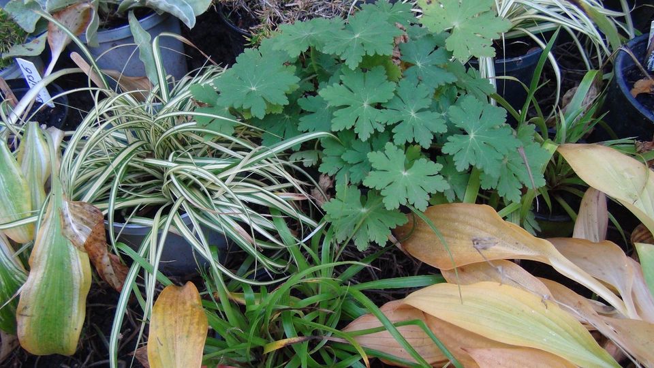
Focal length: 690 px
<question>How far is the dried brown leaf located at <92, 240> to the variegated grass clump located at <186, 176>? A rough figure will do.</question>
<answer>About 142 millimetres.</answer>
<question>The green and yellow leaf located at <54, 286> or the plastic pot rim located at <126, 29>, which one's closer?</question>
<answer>The green and yellow leaf.</answer>
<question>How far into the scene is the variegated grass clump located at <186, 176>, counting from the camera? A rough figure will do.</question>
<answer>About 832 millimetres.</answer>
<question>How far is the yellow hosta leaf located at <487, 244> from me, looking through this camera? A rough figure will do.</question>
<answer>About 772 millimetres.</answer>
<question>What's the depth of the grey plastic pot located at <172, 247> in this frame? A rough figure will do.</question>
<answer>About 859 millimetres.</answer>
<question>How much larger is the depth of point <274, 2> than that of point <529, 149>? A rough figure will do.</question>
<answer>About 253 millimetres.</answer>
